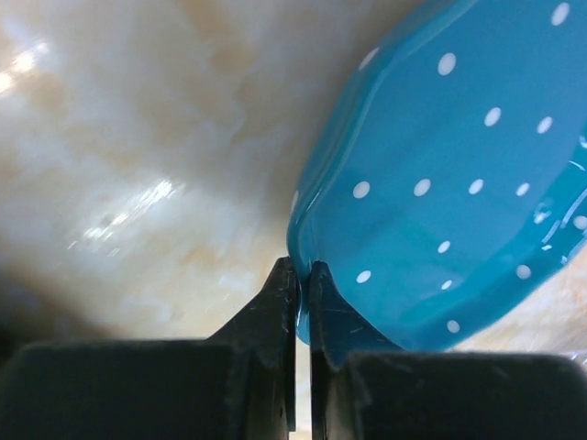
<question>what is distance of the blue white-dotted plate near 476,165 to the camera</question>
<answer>18.2 cm.</answer>
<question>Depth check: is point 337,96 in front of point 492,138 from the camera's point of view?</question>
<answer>Yes.</answer>
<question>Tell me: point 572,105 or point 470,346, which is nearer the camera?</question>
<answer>Point 572,105.</answer>
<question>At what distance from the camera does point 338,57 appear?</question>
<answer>13.5 cm.</answer>
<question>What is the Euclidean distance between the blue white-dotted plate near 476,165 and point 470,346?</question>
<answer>19.0 cm.</answer>
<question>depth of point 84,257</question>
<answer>15.1 cm.</answer>
